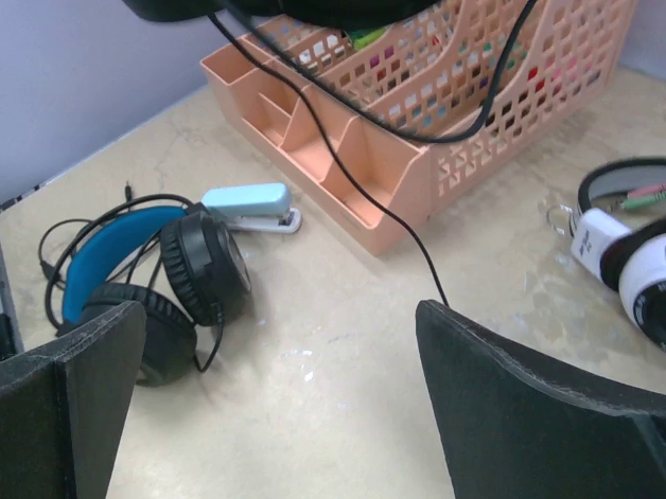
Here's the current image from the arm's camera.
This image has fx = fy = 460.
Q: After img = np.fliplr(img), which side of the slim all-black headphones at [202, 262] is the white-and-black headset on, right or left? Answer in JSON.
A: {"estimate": "left"}
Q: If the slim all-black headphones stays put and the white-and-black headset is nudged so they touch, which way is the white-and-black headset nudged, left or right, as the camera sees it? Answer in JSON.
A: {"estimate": "left"}
